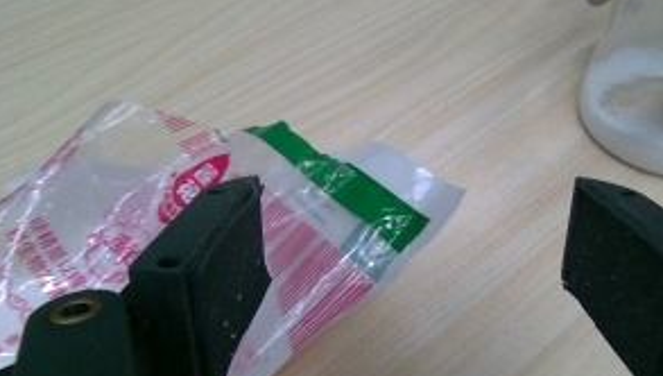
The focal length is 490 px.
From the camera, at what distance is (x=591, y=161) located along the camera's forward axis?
0.700 feet

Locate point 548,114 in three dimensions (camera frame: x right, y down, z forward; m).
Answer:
(0.108, -0.037, 0.234)

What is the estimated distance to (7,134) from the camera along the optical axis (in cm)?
26.4

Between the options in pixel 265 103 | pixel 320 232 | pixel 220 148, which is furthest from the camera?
pixel 265 103

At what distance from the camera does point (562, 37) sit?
0.270m

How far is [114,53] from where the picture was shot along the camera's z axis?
299mm

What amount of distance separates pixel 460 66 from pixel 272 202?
0.515 ft

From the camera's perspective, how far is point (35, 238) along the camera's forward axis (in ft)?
0.509

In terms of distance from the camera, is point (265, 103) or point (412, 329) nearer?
point (412, 329)

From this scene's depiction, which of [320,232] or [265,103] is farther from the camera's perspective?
[265,103]

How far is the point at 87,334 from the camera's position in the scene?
66mm

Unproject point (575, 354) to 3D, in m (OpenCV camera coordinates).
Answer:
(0.087, 0.059, 0.163)

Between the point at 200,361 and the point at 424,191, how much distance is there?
8.1 cm

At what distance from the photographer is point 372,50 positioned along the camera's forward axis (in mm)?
278

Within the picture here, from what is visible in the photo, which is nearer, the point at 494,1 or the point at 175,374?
the point at 175,374

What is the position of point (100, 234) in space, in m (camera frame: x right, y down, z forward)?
(-0.071, 0.015, 0.161)

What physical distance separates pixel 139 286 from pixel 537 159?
19.2 centimetres

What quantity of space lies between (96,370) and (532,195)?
7.36 inches

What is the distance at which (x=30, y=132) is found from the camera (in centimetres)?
26.4

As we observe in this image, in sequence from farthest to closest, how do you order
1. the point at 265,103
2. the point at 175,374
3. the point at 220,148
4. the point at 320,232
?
the point at 265,103 > the point at 220,148 > the point at 320,232 > the point at 175,374

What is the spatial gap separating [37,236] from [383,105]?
6.23 inches

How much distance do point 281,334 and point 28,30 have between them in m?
0.289

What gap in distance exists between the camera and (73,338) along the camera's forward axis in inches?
2.56
